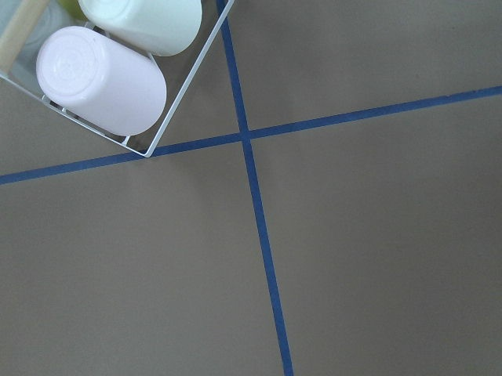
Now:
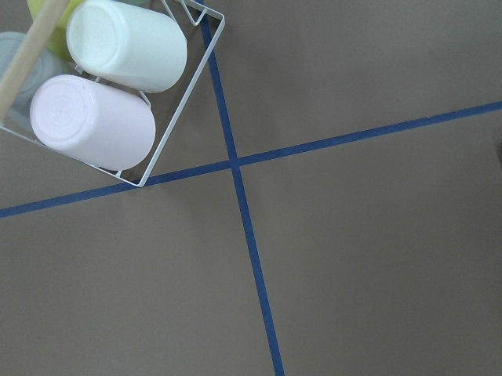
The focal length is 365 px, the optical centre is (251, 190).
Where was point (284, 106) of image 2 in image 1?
[298, 78]
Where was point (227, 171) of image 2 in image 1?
[238, 144]
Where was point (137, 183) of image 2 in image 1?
[144, 153]
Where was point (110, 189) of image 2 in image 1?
[116, 158]
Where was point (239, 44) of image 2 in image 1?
[254, 12]
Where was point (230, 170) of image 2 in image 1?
[240, 143]
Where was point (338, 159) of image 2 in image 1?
[352, 135]
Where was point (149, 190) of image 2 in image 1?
[156, 161]
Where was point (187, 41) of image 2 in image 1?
[202, 4]
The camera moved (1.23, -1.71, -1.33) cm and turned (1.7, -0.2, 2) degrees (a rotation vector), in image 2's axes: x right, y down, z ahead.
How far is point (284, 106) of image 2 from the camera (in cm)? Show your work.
In image 1: (298, 78)
Lens distortion: small
With the camera's turn undone = (298, 78) rotated by (-1.7, 0.2, -2) degrees = (295, 88)
Shift in y = 88 - 106 = -18 px
Pixels from centre = 88 - 190 = -102 px
Depth = (focal length * move down - pixels from centre * move ahead) / shift = (365 * (-1.71) - (-102) * (-1.33)) / (-18) = (-624.15 - 135.66) / (-18) = -759.81 / (-18) = 42.2 cm
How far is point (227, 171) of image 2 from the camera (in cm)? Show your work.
In image 1: (238, 144)
Lens distortion: small
With the camera's turn undone = (238, 144) rotated by (-1.7, 0.2, -2) degrees = (238, 155)
Shift in y = 155 - 171 = -16 px
Pixels from centre = 155 - 190 = -35 px
Depth = (focal length * move down - pixels from centre * move ahead) / shift = (365 * (-1.71) - (-35) * (-1.33)) / (-16) = (-624.15 - 46.55) / (-16) = -670.7 / (-16) = 41.9 cm
